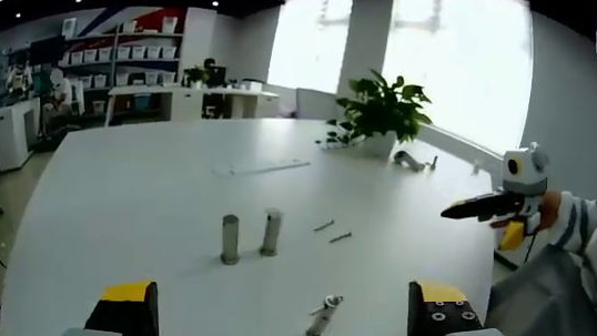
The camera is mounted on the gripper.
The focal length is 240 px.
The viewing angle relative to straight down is 70 deg.
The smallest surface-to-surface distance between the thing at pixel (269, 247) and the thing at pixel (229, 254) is 0.037 metres.
